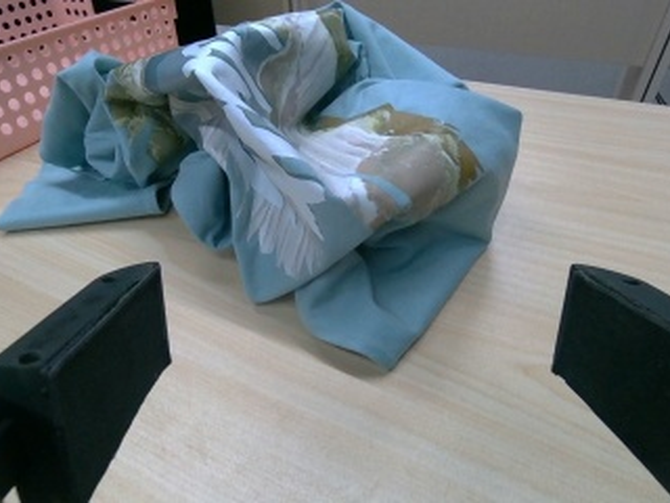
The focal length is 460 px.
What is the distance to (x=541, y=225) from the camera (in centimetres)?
29.1

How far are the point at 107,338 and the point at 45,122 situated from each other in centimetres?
29.4

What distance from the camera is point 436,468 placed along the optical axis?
177mm

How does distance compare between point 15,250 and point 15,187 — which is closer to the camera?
point 15,250

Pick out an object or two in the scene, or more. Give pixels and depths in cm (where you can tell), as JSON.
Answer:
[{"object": "basket", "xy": [5, 63], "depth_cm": 35.7}, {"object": "cloth", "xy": [317, 158]}]

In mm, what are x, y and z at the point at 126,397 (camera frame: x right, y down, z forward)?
(-36, 25, 77)

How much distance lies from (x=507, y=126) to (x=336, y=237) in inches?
4.99

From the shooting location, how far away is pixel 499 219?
298 millimetres

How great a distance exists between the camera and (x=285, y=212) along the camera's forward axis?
0.736 ft

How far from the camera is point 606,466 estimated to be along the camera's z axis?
177 mm

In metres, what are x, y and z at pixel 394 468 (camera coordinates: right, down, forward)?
(0.023, 0.084, 0.177)

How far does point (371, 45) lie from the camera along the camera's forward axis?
27.5 centimetres

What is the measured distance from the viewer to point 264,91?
22.7 cm

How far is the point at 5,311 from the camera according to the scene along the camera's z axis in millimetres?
245

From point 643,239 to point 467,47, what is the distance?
1.436m

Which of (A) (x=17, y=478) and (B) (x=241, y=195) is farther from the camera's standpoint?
(B) (x=241, y=195)

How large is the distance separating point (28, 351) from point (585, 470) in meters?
0.192

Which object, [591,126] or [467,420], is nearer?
[467,420]
